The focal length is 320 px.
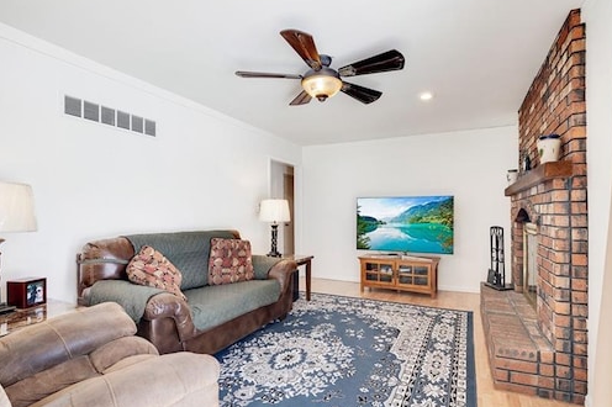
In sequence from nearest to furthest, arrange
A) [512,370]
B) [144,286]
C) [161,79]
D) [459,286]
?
[512,370], [144,286], [161,79], [459,286]

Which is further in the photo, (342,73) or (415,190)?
(415,190)

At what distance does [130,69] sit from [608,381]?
11.6 feet

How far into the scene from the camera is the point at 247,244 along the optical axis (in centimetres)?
342

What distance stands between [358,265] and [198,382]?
4.19m

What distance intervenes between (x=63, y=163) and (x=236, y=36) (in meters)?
1.59

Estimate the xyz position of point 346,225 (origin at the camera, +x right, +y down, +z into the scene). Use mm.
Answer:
(693, 367, 5252)

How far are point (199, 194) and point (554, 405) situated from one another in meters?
3.48

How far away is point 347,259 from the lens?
5211 mm

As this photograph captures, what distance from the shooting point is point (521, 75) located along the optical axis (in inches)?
104

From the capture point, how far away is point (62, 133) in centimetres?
253

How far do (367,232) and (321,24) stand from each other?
3318 mm

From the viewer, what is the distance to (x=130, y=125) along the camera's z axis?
2.99 m

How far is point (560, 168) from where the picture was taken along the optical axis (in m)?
1.76

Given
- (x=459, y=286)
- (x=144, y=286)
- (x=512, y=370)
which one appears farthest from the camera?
(x=459, y=286)

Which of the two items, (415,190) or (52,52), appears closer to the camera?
(52,52)

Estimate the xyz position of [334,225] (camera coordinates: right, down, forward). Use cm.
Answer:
(52, 37, 535)

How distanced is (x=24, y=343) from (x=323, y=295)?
130 inches

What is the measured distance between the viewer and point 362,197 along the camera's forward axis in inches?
194

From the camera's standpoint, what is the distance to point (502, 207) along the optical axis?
13.5 ft

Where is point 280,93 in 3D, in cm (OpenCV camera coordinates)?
(-23, -107, 317)

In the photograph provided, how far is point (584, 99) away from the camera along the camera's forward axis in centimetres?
175

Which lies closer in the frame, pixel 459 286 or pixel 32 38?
pixel 32 38
